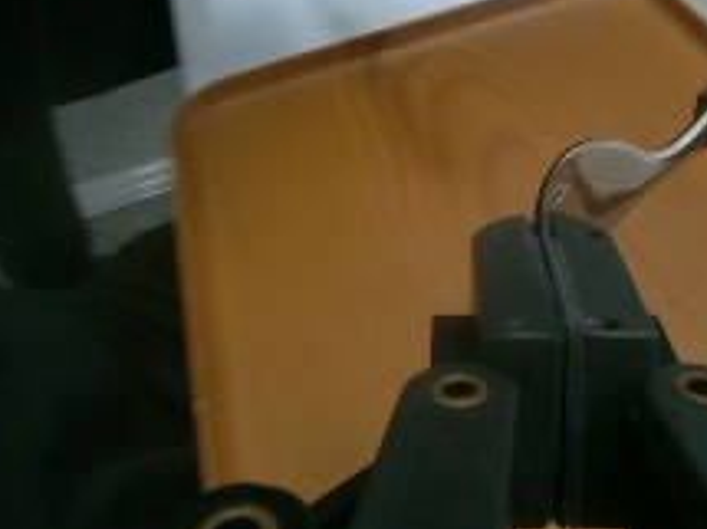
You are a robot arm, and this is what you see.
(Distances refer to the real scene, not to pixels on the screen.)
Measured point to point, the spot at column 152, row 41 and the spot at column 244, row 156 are 117.6cm apart.
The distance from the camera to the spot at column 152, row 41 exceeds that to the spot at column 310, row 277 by 112.4cm.
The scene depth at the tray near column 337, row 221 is 30.9cm.
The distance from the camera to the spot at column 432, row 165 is 31.6cm.
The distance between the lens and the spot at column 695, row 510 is 5.7cm.
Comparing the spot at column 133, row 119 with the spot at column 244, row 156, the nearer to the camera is the spot at column 244, row 156.
